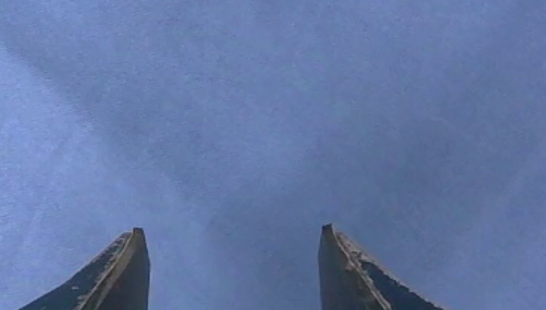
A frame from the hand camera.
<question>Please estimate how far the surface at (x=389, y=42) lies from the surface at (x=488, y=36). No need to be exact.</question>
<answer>Around 3 cm.</answer>
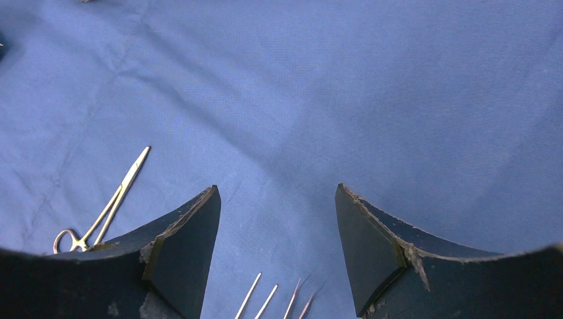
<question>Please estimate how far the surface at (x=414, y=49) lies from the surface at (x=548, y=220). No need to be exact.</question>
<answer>Around 13 cm.</answer>
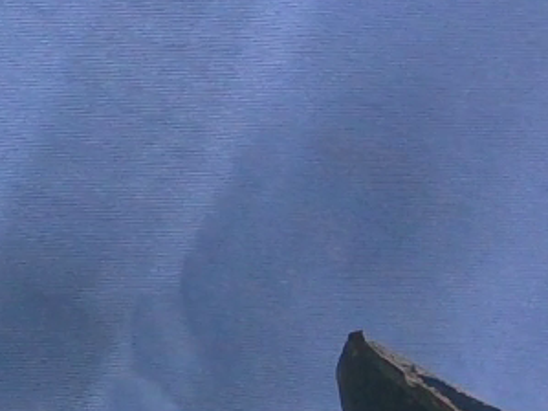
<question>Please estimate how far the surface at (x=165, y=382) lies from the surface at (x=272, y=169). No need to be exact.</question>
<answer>Around 5 cm.</answer>
